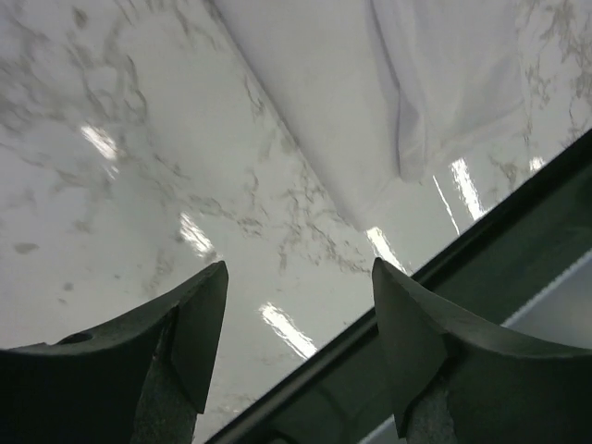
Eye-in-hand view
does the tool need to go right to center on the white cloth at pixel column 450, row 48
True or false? True.
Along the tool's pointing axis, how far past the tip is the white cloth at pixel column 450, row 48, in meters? 0.174 meters.
